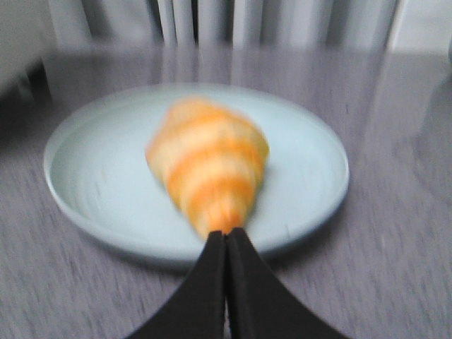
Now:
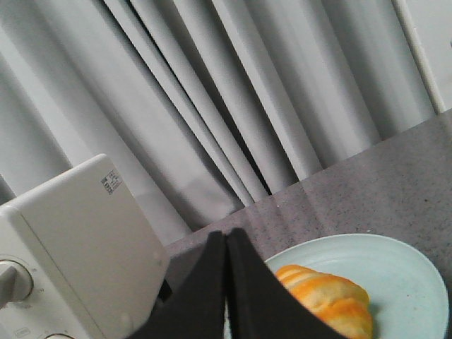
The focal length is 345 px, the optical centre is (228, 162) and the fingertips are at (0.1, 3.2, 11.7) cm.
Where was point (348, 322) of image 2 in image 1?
[244, 162]
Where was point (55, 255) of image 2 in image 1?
out of view
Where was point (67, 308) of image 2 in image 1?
out of view
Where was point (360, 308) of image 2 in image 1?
[259, 158]
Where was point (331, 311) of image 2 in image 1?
[234, 144]
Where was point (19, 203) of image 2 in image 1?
out of view
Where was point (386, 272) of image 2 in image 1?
[290, 145]
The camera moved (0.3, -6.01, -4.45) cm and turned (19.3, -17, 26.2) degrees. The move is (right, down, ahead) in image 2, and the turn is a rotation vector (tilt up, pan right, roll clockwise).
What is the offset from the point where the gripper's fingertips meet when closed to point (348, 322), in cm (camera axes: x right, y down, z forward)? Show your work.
In image 1: (244, 162)
Lens distortion: small
Corrected for the turn = (244, 162) rotated by (-19.3, 17, -26.2) degrees = (379, 250)
Disparity in y = 250 - 322 = -72 px
Pixels from centre = 250 - 162 = 88 px
Depth = (focal length × move down - pixels from centre × move ahead) / disparity = (345 × (-6.01) - 88 × (-4.45)) / (-72) = (-2073.45 - (-391.6)) / (-72) = -1681.85 / (-72) = 23.4 cm
Right of the camera = (x - centre x) × depth / focal length = (348 - 228) × 23.4 / 345 = 8.1 cm
Down from the camera = (y - centre y) × depth / focal length = (322 - 162) × 23.4 / 345 = 10.9 cm
Offset = (right, down, depth) - fingertips = (8.1, 10.9, 23.4) - (0.1, 3.2, 11.7) = (8.0, 7.7, 11.7) cm
Between the fingers? no
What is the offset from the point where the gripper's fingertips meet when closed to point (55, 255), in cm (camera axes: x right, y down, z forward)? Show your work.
In image 1: out of view, so can't triangulate
Depth by eye ≈ 28.8 cm
Right of the camera ≈ -14.3 cm
Down from the camera ≈ 7.7 cm
Offset = (right, down, depth) - fingertips = (-14.3, 7.7, 28.8) - (0.1, 3.2, 11.7) = (-14.4, 4.5, 17.1) cm
Between the fingers? no
